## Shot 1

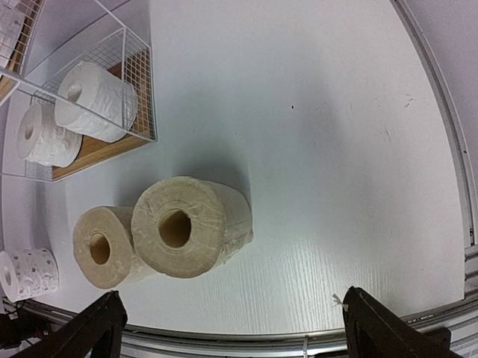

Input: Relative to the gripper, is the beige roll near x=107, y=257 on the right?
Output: no
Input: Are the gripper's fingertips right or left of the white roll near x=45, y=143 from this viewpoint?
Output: right
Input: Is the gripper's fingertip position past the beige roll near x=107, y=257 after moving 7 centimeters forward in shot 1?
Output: no
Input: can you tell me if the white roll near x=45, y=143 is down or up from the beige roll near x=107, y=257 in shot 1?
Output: up
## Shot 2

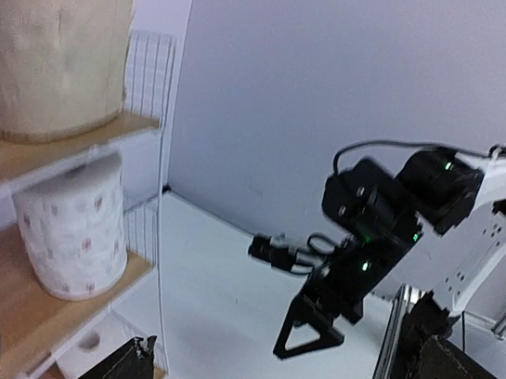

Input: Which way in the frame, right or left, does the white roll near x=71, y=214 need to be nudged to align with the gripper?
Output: right
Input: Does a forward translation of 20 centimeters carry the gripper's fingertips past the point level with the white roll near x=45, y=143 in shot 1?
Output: no
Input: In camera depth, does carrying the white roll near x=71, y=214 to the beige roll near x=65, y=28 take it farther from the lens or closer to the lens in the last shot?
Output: closer
